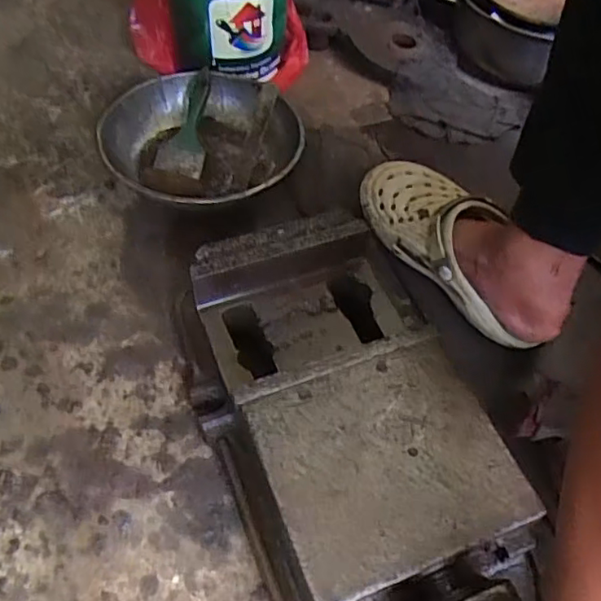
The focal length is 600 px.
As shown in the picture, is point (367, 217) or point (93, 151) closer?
point (367, 217)

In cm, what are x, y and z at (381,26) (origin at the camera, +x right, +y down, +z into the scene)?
(14.0, -47.5, 104.7)

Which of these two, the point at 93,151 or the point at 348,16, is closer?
the point at 93,151

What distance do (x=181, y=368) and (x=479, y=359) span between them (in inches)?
12.45

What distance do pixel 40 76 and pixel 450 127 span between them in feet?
2.091

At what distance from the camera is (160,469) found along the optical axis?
0.563 m

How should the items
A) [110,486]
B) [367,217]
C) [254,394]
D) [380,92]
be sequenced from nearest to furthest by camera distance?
[254,394] → [110,486] → [367,217] → [380,92]

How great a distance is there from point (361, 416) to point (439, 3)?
814 millimetres

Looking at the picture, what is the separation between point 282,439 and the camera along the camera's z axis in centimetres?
45.5

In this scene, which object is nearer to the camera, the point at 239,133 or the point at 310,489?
the point at 310,489

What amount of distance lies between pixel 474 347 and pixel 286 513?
1.048 feet

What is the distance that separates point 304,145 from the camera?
0.793 metres

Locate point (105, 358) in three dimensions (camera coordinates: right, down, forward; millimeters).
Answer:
(-205, 61, 634)

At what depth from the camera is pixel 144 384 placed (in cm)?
61.7

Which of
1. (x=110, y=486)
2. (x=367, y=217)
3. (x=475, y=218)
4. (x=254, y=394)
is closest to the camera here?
(x=254, y=394)

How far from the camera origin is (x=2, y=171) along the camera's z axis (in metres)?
0.825

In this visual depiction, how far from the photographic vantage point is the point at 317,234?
1.919 ft

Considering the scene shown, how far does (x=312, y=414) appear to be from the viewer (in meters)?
0.469

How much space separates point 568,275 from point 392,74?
56.2 centimetres

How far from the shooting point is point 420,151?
0.868 meters

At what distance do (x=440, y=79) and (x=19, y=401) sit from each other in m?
0.747

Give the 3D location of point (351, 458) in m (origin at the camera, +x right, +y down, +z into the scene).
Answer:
(0.038, 0.117, 0.447)

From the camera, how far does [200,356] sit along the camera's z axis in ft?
1.999
